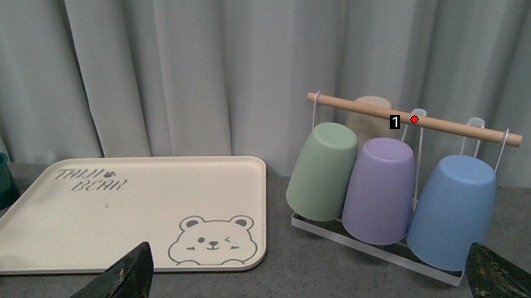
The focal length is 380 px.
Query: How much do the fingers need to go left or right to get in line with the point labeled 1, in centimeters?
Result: Right: 16.6 cm.
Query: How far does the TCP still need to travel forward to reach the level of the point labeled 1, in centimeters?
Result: Around 35.5 cm.
